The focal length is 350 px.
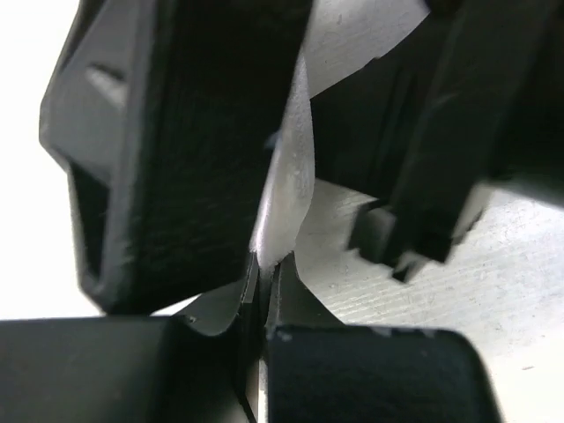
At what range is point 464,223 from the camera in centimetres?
6.1

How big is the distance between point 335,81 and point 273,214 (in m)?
0.078

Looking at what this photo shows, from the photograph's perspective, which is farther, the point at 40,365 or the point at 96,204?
the point at 96,204

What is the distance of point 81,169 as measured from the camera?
78 mm

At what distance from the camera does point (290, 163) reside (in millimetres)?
130

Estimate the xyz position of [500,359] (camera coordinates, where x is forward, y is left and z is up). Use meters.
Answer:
(0.199, -0.128, -0.083)

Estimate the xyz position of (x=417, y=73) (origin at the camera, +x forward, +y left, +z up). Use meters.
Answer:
(0.126, -0.050, 0.052)

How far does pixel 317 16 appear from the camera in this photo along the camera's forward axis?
154 mm

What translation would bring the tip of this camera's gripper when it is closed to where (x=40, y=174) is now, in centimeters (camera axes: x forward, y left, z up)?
(3.5, 12.4, 3.9)

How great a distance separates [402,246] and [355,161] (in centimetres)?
8.8

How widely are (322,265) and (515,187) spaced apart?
5.00 inches

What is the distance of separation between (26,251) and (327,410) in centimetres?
22.9

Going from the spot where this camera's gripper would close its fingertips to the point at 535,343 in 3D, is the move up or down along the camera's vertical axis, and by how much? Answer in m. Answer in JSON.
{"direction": "down", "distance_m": 0.055}

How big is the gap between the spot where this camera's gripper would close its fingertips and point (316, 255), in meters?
0.045

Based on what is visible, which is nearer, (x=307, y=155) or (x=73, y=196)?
(x=73, y=196)

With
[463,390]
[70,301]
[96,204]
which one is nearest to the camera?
[463,390]

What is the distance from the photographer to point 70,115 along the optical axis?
78 millimetres

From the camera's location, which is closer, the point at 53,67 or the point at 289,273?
the point at 289,273

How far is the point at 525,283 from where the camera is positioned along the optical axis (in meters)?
0.183

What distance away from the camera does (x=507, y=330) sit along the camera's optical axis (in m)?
0.193

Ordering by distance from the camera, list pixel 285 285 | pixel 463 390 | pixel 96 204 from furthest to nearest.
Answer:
pixel 285 285 > pixel 96 204 > pixel 463 390

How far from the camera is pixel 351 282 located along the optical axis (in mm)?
191

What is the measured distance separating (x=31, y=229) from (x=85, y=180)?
0.155 m

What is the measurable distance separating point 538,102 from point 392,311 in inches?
6.31

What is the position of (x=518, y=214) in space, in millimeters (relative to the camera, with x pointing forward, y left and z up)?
(172, -120, 0)

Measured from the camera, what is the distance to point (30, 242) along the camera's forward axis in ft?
0.649

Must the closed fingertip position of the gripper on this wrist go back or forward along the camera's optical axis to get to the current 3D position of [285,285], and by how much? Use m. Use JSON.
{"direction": "back", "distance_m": 0.051}
